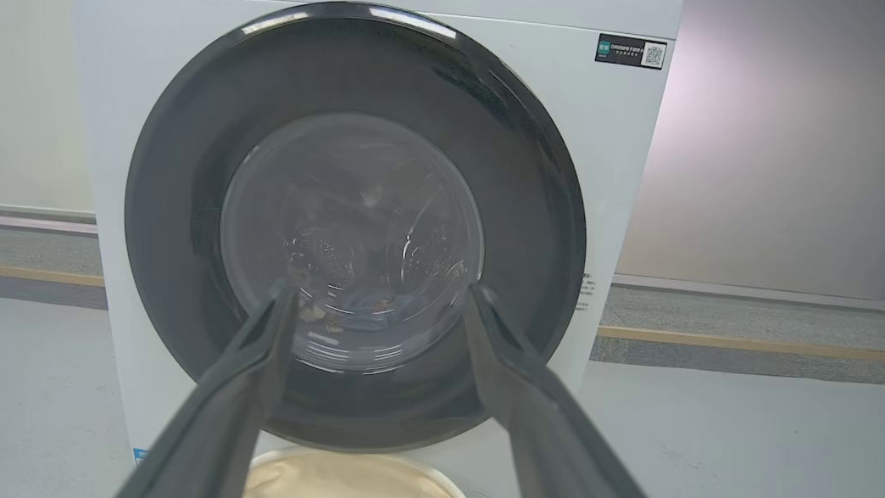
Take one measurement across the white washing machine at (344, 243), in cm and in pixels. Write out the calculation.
Real span ≈ 58.3 cm
Opposite edges: (101, 243), (621, 243)
Span in the image = 621 − 101 = 520 px
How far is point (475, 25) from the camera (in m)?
0.38
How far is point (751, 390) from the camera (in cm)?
106.5
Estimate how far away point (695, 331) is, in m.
1.15
